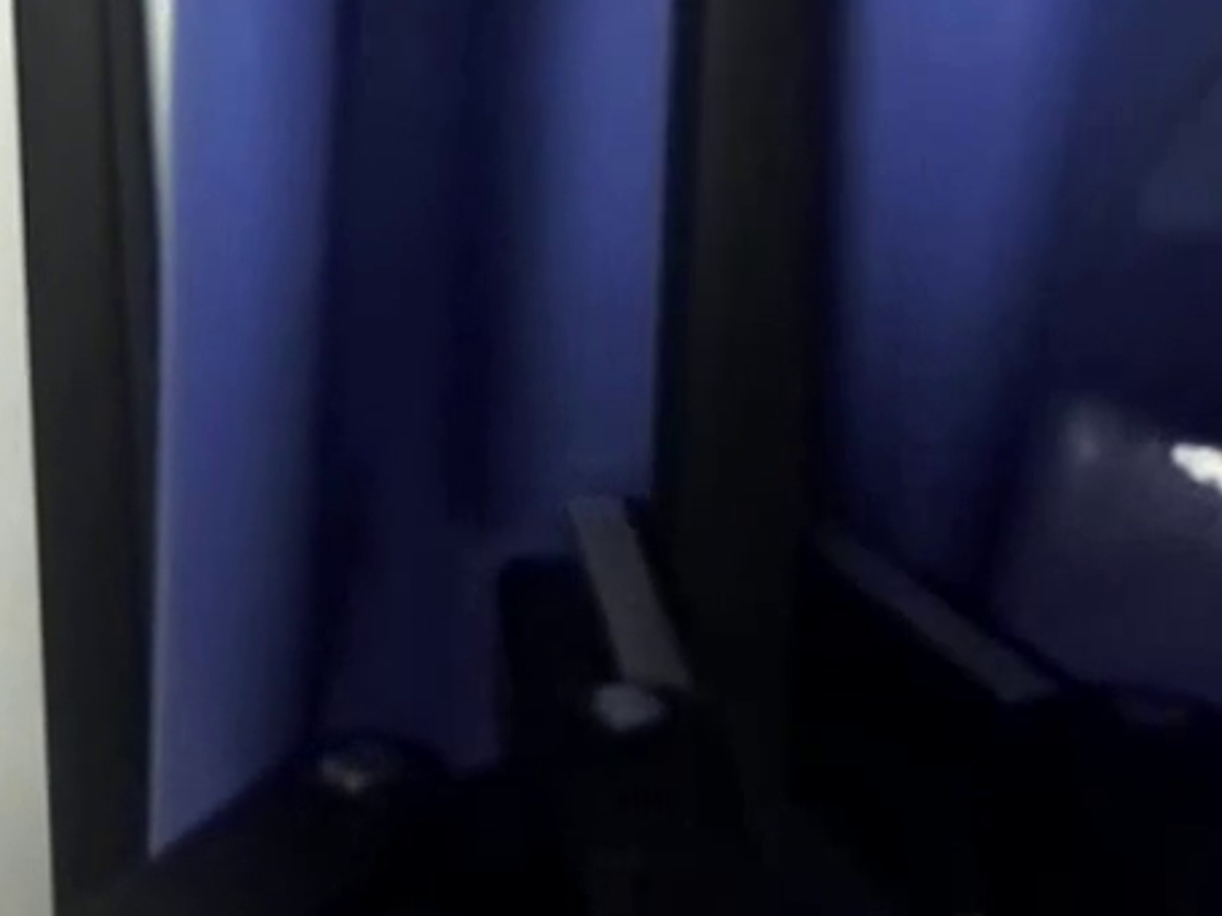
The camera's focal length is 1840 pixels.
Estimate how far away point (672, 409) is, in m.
0.154
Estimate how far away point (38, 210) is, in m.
0.169
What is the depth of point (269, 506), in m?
0.130
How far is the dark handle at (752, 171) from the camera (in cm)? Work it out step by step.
True size ≈ 1.3 cm
Edge pixels: (666, 167), (830, 175)
Size in the image = sqrt((830 - 666)^2 + (175 - 167)^2) = 164 px
Distance = focal length * true size / size in the image = 1840 * 1.3 / 164 = 14.6 cm
